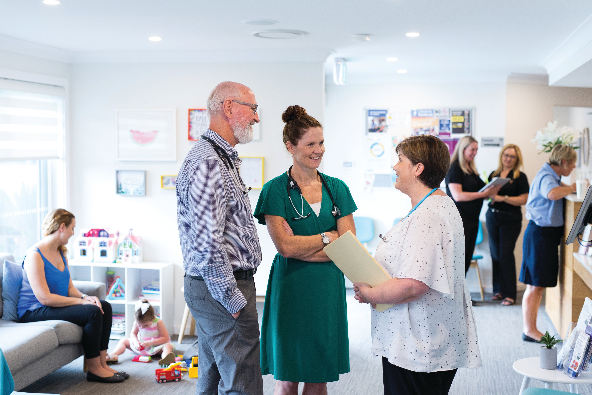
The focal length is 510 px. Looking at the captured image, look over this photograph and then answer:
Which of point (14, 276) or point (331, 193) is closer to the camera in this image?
point (331, 193)

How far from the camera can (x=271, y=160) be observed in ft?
14.3

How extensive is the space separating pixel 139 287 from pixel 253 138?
1685 millimetres

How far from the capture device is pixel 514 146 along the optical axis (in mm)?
5156

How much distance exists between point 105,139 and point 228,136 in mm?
2931

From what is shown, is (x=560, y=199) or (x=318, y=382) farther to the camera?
(x=560, y=199)

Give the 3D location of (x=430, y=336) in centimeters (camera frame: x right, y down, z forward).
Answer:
(43, 45, 164)

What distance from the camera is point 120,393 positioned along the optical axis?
3.25 m

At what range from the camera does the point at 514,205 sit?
5223 millimetres

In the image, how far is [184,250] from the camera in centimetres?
197

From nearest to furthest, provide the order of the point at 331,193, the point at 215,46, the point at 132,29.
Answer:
the point at 331,193 → the point at 132,29 → the point at 215,46

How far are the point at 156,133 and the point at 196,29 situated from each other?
4.10 ft

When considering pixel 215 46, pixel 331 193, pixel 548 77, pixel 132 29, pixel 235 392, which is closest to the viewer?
pixel 235 392

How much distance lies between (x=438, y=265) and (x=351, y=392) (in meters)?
2.00

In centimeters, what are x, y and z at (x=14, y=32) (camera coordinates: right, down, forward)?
(-200, -117, 360)

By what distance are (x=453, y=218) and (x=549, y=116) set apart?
16.2ft

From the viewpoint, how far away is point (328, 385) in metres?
3.37

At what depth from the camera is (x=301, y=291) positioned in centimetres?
219

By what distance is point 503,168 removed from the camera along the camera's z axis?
206 inches

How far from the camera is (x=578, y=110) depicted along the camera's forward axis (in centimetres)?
688

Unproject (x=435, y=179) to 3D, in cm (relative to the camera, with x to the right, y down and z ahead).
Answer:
(47, -6, 170)

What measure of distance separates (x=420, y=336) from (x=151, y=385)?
2357mm

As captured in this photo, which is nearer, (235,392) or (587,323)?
(235,392)
